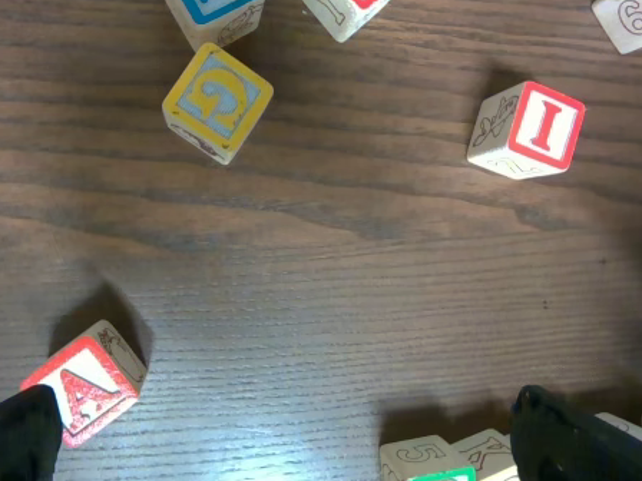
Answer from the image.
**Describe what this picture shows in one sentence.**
Several toy blocks with letters and drawings on them are scattered on a brown wood-grain surface, with dark gripper fingers at the lower edges.

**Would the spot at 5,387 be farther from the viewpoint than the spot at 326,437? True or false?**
False.

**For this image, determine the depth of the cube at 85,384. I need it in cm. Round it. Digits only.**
15

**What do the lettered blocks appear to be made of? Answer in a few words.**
Painted wood

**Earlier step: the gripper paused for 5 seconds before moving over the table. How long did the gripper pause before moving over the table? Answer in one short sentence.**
The gripper paused for 5 seconds.

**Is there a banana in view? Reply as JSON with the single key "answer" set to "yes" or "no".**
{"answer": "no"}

